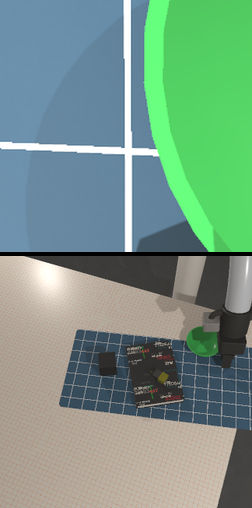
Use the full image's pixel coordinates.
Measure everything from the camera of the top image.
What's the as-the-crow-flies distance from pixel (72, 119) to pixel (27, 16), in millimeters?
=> 23 millimeters.
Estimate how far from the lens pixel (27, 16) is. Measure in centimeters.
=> 13 centimeters.
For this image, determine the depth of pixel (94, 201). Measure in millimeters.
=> 128 millimeters.
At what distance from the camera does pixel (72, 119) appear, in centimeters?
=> 13 centimeters.
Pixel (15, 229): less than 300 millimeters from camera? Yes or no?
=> Yes.
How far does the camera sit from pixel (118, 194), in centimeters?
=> 13 centimeters.
